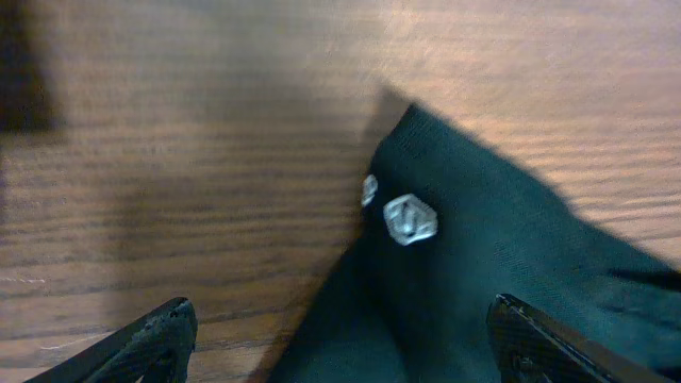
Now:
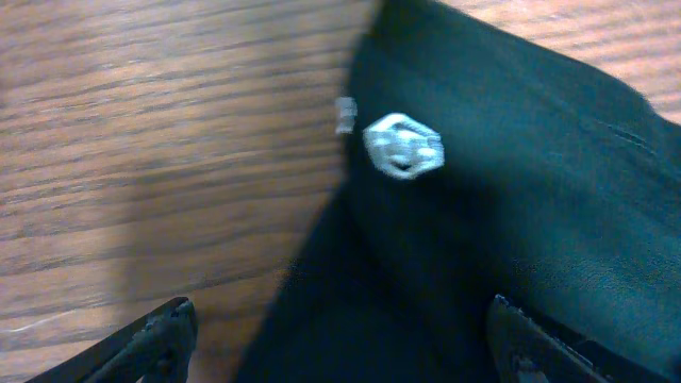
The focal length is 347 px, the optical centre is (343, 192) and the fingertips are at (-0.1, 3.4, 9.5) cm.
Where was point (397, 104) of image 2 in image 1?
[409, 188]
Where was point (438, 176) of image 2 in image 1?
[432, 243]
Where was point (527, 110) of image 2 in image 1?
[496, 201]
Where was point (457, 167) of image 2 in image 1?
[446, 238]
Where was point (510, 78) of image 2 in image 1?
[486, 177]
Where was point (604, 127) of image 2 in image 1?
[542, 219]
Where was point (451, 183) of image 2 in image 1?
[440, 250]
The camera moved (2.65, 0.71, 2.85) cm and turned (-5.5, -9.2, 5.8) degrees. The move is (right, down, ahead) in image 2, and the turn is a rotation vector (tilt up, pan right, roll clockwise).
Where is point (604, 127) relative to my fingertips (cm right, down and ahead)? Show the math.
In image 1: (542, 219)
Lens distortion: small
Corrected for the turn = (542, 219) rotated by (5.5, 9.2, -5.8) degrees = (624, 161)
Shift in y = 161 - 127 = 34 px
Pixels from centre = 161 - 192 = -31 px
Depth = (focal length · move down - pixels from centre · move ahead) / shift = (347 · 0.71 - (-31) · 2.85) / 34 = (246.37 - (-88.35)) / 34 = 334.72 / 34 = 9.8 cm
Right of the camera = (x - centre x) · depth / focal length = (604 - 343) · 9.8 / 347 = 7.4 cm
Down from the camera = (y - centre y) · depth / focal length = (127 - 192) · 9.8 / 347 = -1.8 cm
From the fingertips = (right, down, depth) - fingertips = (7.4, -1.8, 9.8) - (-0.1, 3.4, 9.5) = (7.5, -5.2, 0.3) cm
Would the fingertips close on that exact spot? no
